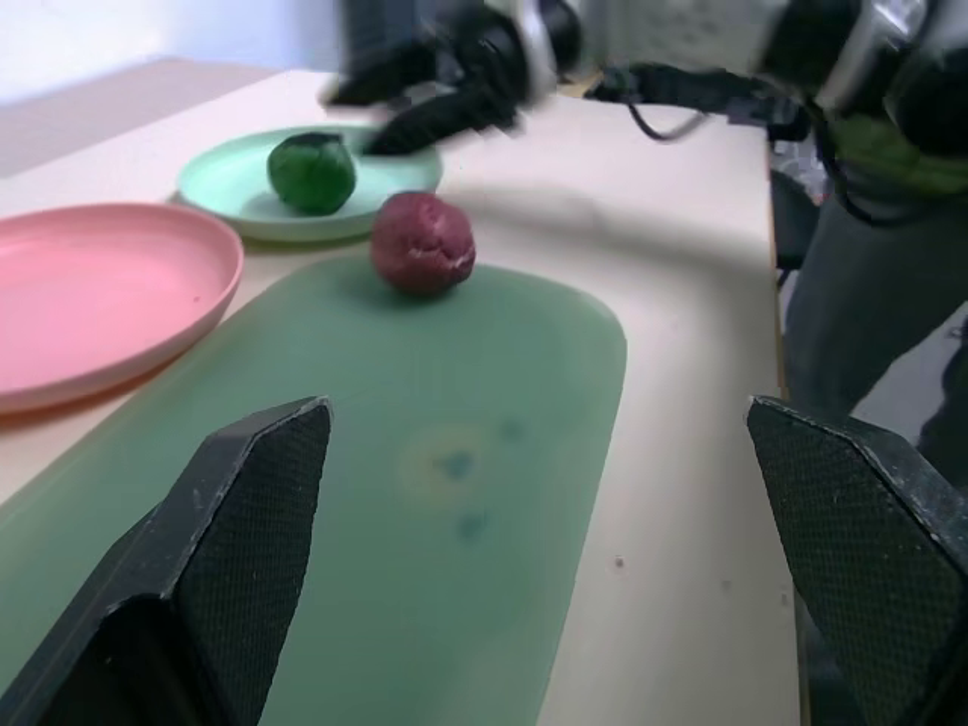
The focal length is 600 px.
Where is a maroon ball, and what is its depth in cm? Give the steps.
Location: (421, 250)
Edges: (422, 192), (422, 295)
Size in the image = 295 - 192 = 103 px
Real size ≈ 5.5 cm
Distance from the camera = focal length × real size / size in the image = 600 × 5.5 / 103 = 32.0 cm
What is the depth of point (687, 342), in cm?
32.4
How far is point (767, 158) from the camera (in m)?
0.556
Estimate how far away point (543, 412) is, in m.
0.274
